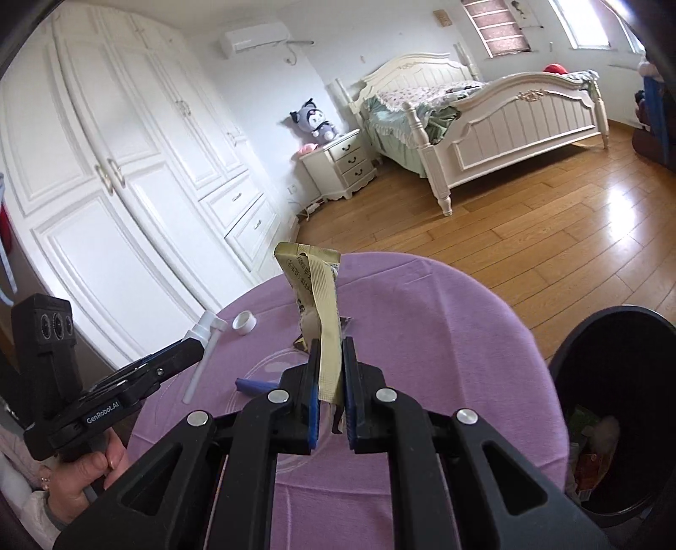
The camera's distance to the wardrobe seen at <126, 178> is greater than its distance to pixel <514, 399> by fifty-seven centimetres.
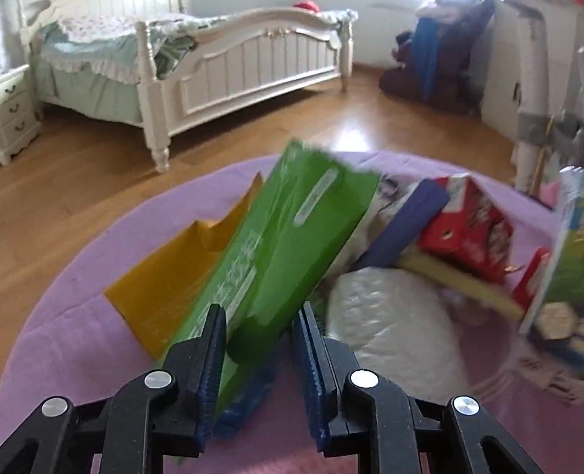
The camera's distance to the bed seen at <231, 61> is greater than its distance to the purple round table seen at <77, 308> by one hundred forty-one centimetres.
